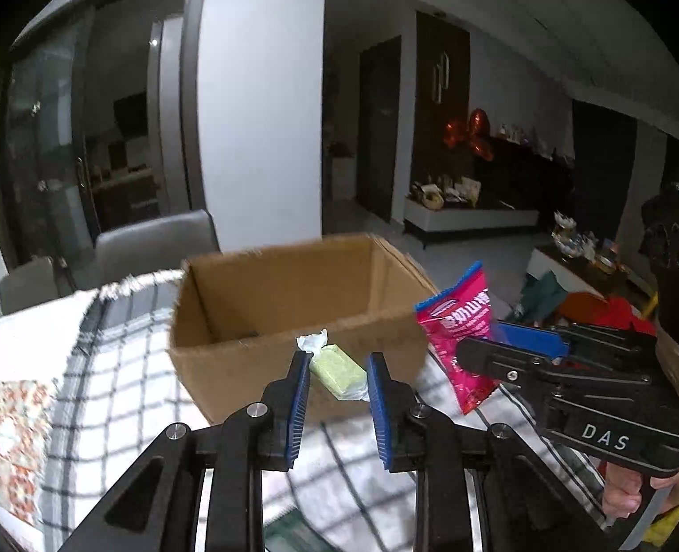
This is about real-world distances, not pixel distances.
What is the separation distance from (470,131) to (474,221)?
0.93m

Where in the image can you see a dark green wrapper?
(288, 535)

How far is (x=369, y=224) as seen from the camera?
285.4cm

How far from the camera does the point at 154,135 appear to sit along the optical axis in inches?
43.31

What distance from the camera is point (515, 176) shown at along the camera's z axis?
2562mm

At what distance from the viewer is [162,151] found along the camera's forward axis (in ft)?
3.76

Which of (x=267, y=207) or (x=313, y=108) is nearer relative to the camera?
(x=313, y=108)

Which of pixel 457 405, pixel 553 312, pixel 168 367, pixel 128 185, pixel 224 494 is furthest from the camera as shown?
pixel 128 185

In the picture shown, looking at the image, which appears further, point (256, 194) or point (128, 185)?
point (128, 185)

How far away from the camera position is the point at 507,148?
2.36 m

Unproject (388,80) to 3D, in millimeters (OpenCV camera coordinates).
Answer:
(504, -2054, 2278)

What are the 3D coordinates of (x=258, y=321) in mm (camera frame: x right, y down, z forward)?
(-107, 59, 345)

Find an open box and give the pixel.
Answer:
(297, 295)

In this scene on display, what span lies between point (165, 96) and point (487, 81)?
114.96 inches

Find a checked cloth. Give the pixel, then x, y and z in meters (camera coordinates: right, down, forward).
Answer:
[120,366], at (-0.343, 0.136, 0.305)

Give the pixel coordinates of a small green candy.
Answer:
[338,376]

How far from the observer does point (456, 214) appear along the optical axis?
7.421ft

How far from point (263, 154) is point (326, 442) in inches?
49.46

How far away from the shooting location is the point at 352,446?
248 mm

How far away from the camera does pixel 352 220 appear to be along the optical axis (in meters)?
2.96

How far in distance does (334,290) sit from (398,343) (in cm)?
14.9
